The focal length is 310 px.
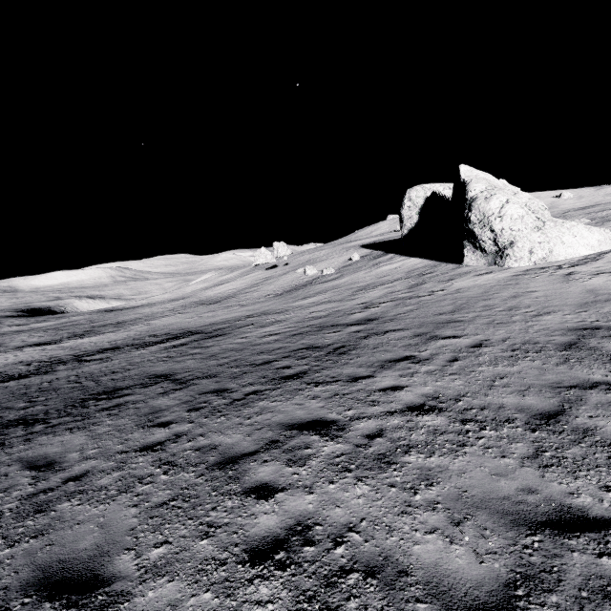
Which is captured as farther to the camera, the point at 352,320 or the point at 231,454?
the point at 352,320

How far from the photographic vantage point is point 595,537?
335 centimetres

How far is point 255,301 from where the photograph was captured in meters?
36.0

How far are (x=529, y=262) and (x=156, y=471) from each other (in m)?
21.6

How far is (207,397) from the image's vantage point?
9008 mm

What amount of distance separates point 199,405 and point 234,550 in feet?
17.1

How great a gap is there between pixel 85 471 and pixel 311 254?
216 feet

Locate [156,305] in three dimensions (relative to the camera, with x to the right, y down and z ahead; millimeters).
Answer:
(-31178, -100, 63750)

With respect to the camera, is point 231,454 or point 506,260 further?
point 506,260

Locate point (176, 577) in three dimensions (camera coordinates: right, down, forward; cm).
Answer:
(-150, 314, 354)

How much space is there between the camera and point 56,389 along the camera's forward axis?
1321 cm

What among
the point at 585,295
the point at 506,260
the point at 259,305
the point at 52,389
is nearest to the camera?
the point at 585,295

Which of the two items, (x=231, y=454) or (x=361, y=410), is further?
(x=361, y=410)

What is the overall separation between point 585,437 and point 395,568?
394cm

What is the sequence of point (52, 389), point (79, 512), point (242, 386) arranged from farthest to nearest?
point (52, 389) > point (242, 386) > point (79, 512)

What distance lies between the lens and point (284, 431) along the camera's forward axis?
6418mm

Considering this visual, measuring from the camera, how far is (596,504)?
3.74 meters

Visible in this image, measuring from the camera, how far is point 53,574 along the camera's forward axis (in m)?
3.80

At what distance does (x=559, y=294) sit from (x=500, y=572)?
44.4 ft

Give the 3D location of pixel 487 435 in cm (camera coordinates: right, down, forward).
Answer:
(316, 226, 531)

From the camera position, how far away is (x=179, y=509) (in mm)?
4602

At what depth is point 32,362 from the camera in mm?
23781

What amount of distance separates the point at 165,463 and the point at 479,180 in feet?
80.0
